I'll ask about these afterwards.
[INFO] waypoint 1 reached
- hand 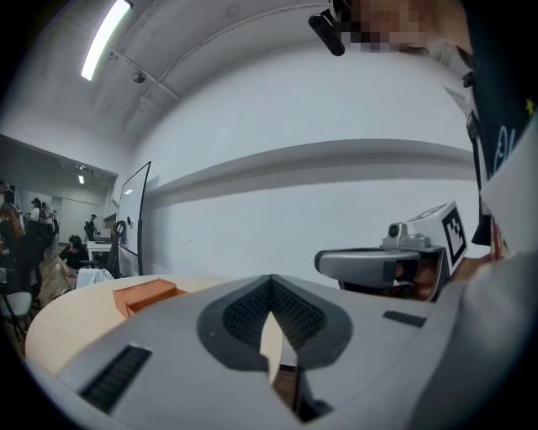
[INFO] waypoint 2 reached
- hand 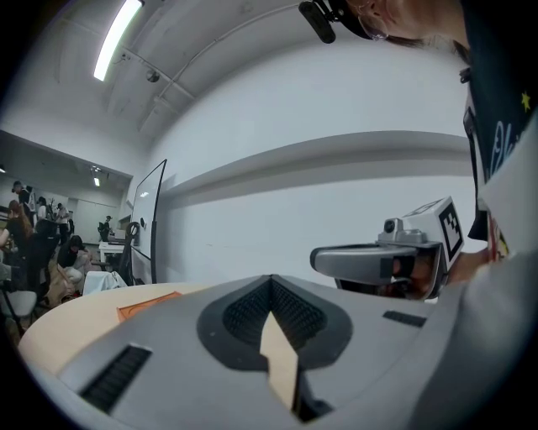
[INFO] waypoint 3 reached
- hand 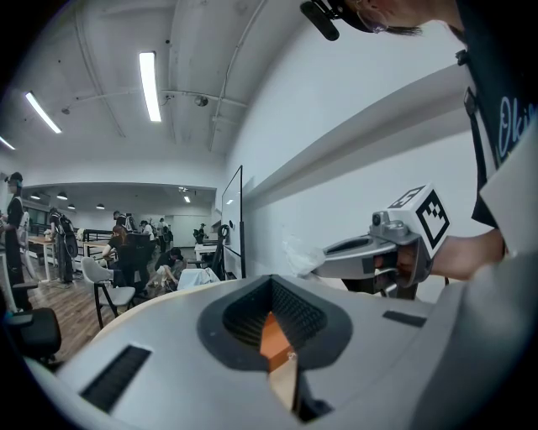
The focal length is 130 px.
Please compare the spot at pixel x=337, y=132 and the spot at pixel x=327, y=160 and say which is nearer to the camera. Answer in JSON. {"result": "spot at pixel x=337, y=132"}
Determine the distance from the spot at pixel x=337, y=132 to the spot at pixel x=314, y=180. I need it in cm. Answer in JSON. {"result_cm": 34.0}
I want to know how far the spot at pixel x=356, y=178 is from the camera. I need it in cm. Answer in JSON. {"result_cm": 53.6}
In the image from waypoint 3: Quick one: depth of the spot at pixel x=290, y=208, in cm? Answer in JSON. {"result_cm": 99.6}
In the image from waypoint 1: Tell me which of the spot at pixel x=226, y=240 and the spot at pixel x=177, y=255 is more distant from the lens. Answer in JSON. {"result": "spot at pixel x=177, y=255"}
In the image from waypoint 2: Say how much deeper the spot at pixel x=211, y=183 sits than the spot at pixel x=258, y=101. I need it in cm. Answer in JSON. {"result_cm": 27.4}
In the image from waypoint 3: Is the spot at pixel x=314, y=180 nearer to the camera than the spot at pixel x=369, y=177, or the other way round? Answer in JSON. {"result": "spot at pixel x=369, y=177"}
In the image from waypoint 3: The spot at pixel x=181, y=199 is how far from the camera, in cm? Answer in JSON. {"result_cm": 426.4}
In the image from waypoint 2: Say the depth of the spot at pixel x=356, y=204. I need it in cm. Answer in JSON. {"result_cm": 53.2}
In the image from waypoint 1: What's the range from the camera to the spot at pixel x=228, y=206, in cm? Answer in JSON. {"result_cm": 86.6}
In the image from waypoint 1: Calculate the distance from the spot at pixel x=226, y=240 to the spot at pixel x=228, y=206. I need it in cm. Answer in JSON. {"result_cm": 24.1}
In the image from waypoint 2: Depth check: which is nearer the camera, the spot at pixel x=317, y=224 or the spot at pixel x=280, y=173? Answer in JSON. {"result": "spot at pixel x=317, y=224"}
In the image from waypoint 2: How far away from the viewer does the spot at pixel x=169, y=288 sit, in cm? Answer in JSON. {"result_cm": 57.2}
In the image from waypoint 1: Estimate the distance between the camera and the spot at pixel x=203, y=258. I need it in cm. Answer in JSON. {"result_cm": 88.9}
